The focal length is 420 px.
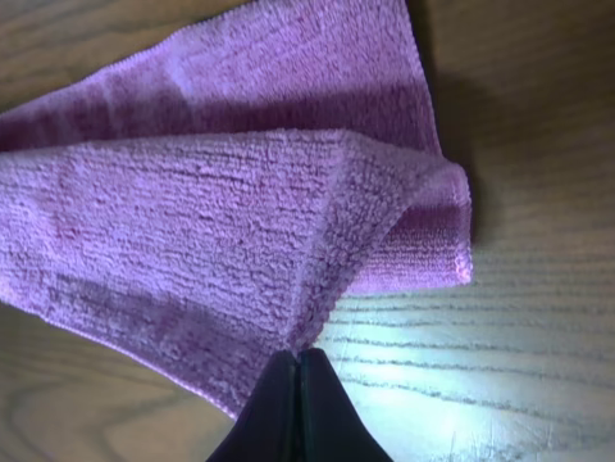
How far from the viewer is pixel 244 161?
0.156m

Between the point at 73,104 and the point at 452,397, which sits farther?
the point at 73,104

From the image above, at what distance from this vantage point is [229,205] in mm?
164

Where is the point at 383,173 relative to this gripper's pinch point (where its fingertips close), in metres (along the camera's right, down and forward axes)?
(0.028, -0.053, 0.040)

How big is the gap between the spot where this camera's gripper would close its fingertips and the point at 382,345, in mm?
92

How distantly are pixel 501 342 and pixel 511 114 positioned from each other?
8.2cm

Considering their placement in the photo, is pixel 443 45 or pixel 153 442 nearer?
pixel 443 45

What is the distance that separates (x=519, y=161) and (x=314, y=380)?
112 millimetres

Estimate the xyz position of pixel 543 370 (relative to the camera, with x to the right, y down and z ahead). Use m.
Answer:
(0.085, 0.050, 0.153)

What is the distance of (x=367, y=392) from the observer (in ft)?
0.605

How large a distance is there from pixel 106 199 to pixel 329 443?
16.0 centimetres

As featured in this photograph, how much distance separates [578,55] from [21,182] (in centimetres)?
23.2

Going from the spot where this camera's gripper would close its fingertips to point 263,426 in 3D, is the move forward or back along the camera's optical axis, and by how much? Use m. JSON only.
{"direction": "back", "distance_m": 0.034}

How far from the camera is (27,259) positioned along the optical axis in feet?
0.677

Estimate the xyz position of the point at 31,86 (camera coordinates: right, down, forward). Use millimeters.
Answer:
(-171, -89, 248)

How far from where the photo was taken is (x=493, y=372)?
0.160m

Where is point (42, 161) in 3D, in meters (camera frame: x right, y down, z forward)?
(-0.124, -0.033, 0.189)

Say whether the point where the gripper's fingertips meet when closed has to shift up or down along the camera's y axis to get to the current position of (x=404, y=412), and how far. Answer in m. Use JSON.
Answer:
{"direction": "down", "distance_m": 0.043}

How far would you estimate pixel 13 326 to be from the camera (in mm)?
302

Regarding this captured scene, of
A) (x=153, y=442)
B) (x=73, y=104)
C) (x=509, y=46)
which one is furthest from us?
(x=153, y=442)

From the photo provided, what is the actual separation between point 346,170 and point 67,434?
0.975 ft

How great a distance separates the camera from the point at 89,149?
179 millimetres

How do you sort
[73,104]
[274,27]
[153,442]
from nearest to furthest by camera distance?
1. [274,27]
2. [73,104]
3. [153,442]

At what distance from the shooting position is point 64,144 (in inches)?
9.11

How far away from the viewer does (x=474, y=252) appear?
156 mm

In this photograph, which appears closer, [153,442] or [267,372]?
[267,372]

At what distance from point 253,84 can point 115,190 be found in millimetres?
75
